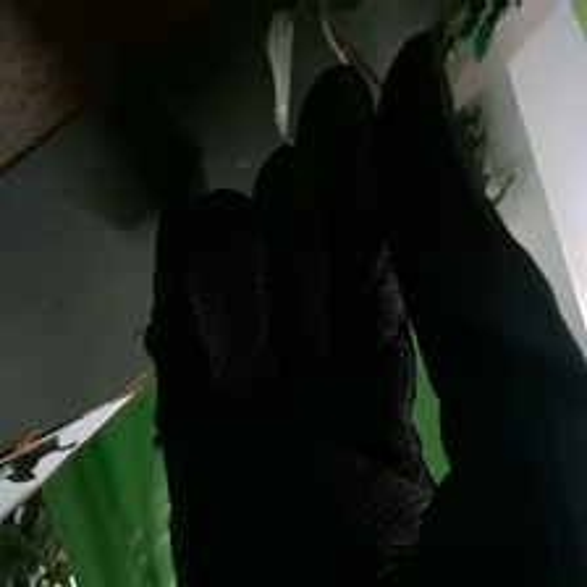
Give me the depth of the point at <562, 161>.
Roughly 2654 mm.

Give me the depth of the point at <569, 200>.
Roughly 2669 mm.

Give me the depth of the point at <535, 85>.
Roughly 2662 mm.

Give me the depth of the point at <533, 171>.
Roughly 2774 mm.

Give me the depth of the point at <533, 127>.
Roughly 2719 mm.

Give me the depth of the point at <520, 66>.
Roughly 2695 mm.

